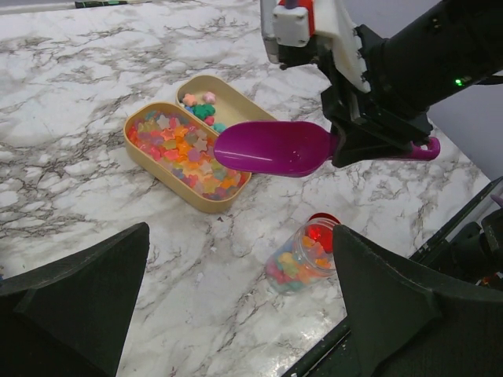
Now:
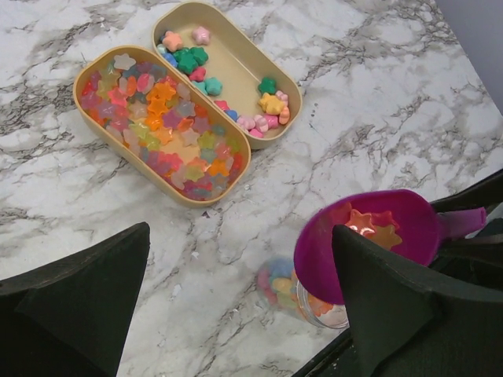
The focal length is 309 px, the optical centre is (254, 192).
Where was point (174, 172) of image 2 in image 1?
[196, 185]
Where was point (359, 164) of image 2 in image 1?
[341, 182]
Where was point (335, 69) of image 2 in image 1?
[312, 116]
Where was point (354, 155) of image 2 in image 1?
[335, 175]
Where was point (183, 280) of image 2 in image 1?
[205, 269]
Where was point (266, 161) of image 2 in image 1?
[264, 180]
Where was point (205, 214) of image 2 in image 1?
[220, 218]
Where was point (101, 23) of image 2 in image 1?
[139, 94]
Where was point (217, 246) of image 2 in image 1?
[231, 243]
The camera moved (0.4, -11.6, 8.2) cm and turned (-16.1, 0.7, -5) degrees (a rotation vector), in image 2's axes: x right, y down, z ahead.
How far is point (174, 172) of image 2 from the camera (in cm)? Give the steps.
Match in image 1: (196, 185)
Lens distortion: small
Corrected for the turn = (196, 185) rotated by (16.1, -0.7, 5) degrees = (194, 90)
Shift in y = 90 − 172 = -82 px
Pixels from centre = 90 − 192 = -102 px
Depth = (focal length × move down − pixels from centre × move ahead) / shift = (309 × (-11.6) − (-102) × 8.2) / (-82) = (-3584.4 − (-836.4)) / (-82) = -2748 / (-82) = 33.5 cm
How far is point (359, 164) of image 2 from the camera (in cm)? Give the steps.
Match in image 1: (341, 182)
Lens distortion: small
Corrected for the turn = (341, 182) rotated by (16.1, -0.7, 5) degrees = (345, 100)
Shift in y = 100 − 164 = -64 px
Pixels from centre = 100 − 192 = -92 px
Depth = (focal length × move down − pixels from centre × move ahead) / shift = (309 × (-11.6) − (-92) × 8.2) / (-64) = (-3584.4 − (-754.4)) / (-64) = -2830 / (-64) = 44.2 cm
